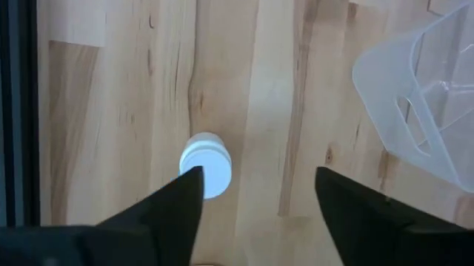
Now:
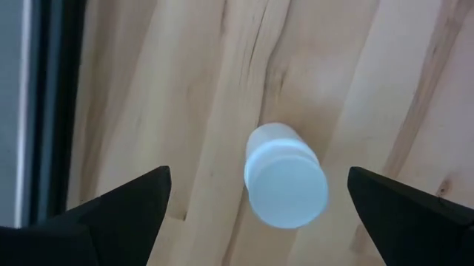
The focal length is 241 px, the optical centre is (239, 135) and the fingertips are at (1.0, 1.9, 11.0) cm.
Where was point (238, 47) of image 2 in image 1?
[164, 82]
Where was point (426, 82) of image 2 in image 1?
[298, 87]
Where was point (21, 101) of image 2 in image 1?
out of view
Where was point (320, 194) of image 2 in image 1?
[227, 175]
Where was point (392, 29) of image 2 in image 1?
[267, 55]
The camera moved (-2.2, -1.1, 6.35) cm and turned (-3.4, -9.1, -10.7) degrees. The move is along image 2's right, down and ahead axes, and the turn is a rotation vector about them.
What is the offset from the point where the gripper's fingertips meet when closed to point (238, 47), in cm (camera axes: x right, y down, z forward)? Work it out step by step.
Same point in image 1: (164, 82)
Lens distortion: small
With the camera's turn undone = (164, 82) rotated by (3.4, 9.1, 10.7) degrees = (215, 59)
Shift in x = 215 - 238 = -23 px
Pixels from centre = 215 - 239 = -24 px
Depth = (focal length * move right - pixels from centre * move ahead) / shift = (241 * (-2.2) - (-24) * 6.35) / (-23) = (-530.2 - (-152.4)) / (-23) = -377.8 / (-23) = 16.4 cm
Right of the camera = (x - centre x) * depth / focal length = (238 - 239) * 16.4 / 241 = -0.1 cm
Down from the camera = (y - centre y) * depth / focal length = (47 - 135) * 16.4 / 241 = -6.0 cm
Offset = (right, down, depth) - fingertips = (-0.1, -6.0, 16.4) - (1.0, 1.9, 11.0) = (-1.1, -7.9, 5.4) cm
Would the fingertips close on that exact spot? no
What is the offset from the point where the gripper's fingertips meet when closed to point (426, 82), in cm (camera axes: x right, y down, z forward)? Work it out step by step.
Same point in image 1: (298, 87)
Lens distortion: small
With the camera's turn undone = (298, 87) rotated by (3.4, 9.1, 10.7) degrees = (352, 85)
Shift in x = 352 - 426 = -74 px
Pixels from centre = 352 - 239 = 113 px
Depth = (focal length * move right - pixels from centre * move ahead) / shift = (241 * (-2.2) - 113 * 6.35) / (-74) = (-530.2 - 717.55) / (-74) = -1247.75 / (-74) = 16.9 cm
Right of the camera ~ 13.3 cm
Down from the camera ~ -3.8 cm
Offset = (right, down, depth) - fingertips = (13.3, -3.8, 16.9) - (1.0, 1.9, 11.0) = (12.3, -5.7, 5.9) cm
Would the fingertips close on that exact spot? no
